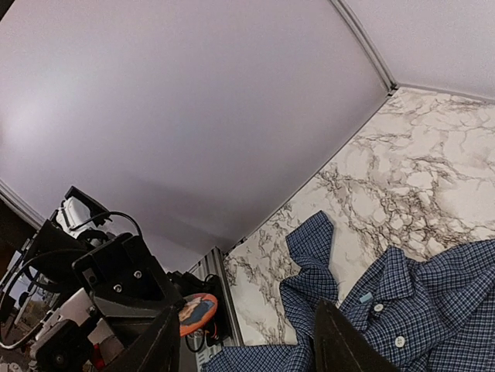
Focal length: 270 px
How much do I need to move up or down, in my own frame, to center the gripper on the white button at pixel column 399, row 341? A rough figure will do. Use a full sentence. Viewed through the wrist-mounted camera, the white button at pixel column 399, row 341 is displaced vertically from the gripper's boresight by 16 cm down.
does the cloth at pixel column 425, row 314 fall within 15 cm of gripper tips No.
left or right for the white button at pixel column 399, row 341
Use a full sentence. Relative to the end effector, the white button at pixel column 399, row 341 falls on the right.
What is the projected distance from the fingertips to the white button at pixel column 399, row 341 along the approach direction? A rough figure will do. Use a full sentence. In the gripper's forward direction, the gap from the tips to the white button at pixel column 399, row 341 measures 6 cm.
